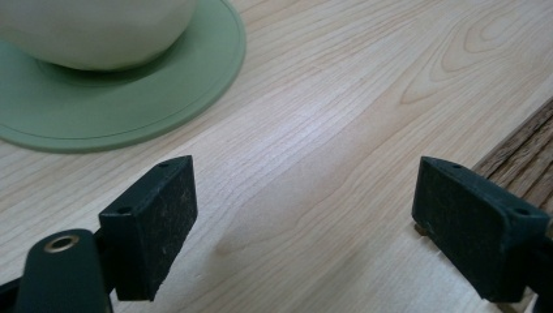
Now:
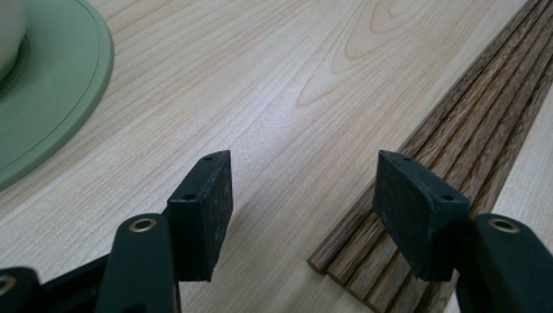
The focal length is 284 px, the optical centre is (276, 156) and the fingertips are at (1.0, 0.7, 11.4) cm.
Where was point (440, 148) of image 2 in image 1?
[533, 153]
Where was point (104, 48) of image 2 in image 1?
[241, 36]
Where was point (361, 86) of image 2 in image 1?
[457, 95]
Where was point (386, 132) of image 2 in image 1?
[481, 134]
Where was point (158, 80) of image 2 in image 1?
[283, 66]
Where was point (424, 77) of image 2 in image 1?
[515, 94]
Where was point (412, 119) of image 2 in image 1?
[506, 127]
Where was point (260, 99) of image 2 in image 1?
[369, 93]
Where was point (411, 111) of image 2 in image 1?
[503, 121]
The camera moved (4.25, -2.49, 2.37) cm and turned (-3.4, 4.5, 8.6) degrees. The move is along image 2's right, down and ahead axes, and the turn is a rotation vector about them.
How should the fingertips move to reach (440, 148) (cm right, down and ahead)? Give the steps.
Same point in image 1: (533, 153)
Lens distortion: small
With the camera's turn undone = (533, 153) rotated by (3.4, -4.5, -8.6) degrees = (492, 102)
Parallax in x = 492 − 440 = 52 px
Pixels from centre = 492 − 276 = 216 px
Depth = (focal length × move right − pixels from centre × move ahead) ÷ parallax = (284 × 4.25 − 216 × 2.37) ÷ 52 = (1207 − 511.92) ÷ 52 = 695.08 ÷ 52 = 13.4 cm
Right of the camera = (x − centre x) × depth ÷ focal length = (440 − 276) × 13.4 ÷ 284 = 7.7 cm
Down from the camera = (y − centre y) × depth ÷ focal length = (148 − 156) × 13.4 ÷ 284 = -0.4 cm
Offset = (right, down, depth) − fingertips = (7.7, -0.4, 13.4) − (1.0, 0.7, 11.4) = (6.7, -1.1, 2.0) cm
Would closing now pinch that exact spot? no
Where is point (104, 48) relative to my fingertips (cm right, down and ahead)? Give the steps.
Same point in image 1: (241, 36)
Lens distortion: small
With the camera's turn undone = (241, 36) rotated by (3.4, -4.5, -8.6) degrees = (197, 22)
Parallax in x = 197 − 104 = 93 px
Pixels from centre = 197 − 276 = -79 px
Depth = (focal length × move right − pixels from centre × move ahead) ÷ parallax = (284 × 4.25 − (-79) × 2.37) ÷ 93 = (1207 − (-187.23)) ÷ 93 = 1394.23 ÷ 93 = 15.0 cm
Right of the camera = (x − centre x) × depth ÷ focal length = (104 − 276) × 15.0 ÷ 284 = -9.1 cm
Down from the camera = (y − centre y) × depth ÷ focal length = (48 − 156) × 15.0 ÷ 284 = -5.7 cm
Offset = (right, down, depth) − fingertips = (-9.1, -5.7, 15.0) − (1.0, 0.7, 11.4) = (-10.1, -6.4, 3.6) cm
Would closing now pinch that exact spot? no
